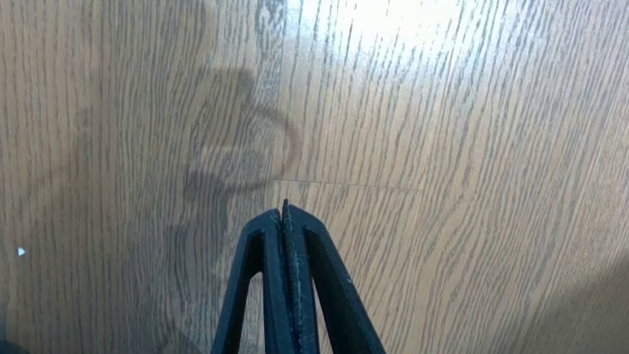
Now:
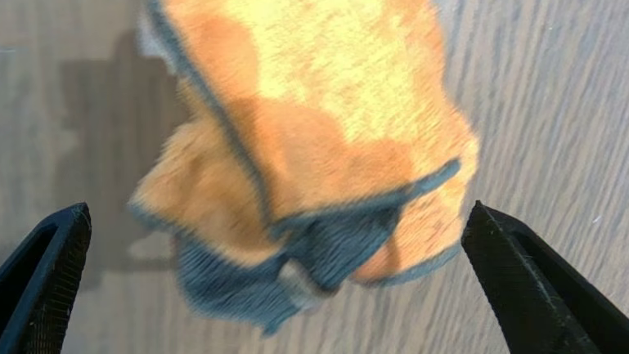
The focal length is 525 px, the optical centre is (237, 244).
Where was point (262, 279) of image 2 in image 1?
out of view
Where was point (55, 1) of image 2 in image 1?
out of view
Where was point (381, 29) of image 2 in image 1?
out of view
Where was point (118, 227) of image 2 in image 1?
out of view
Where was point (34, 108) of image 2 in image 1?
out of view
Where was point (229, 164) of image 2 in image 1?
out of view
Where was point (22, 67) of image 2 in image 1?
out of view
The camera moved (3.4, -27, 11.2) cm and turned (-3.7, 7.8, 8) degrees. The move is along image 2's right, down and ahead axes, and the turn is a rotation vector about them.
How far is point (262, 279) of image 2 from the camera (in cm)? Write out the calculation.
In image 1: out of view, so can't triangulate
Depth ≈ 20.2 cm
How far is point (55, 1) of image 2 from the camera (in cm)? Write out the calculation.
In image 1: out of view, so can't triangulate
Depth ≈ 18.6 cm
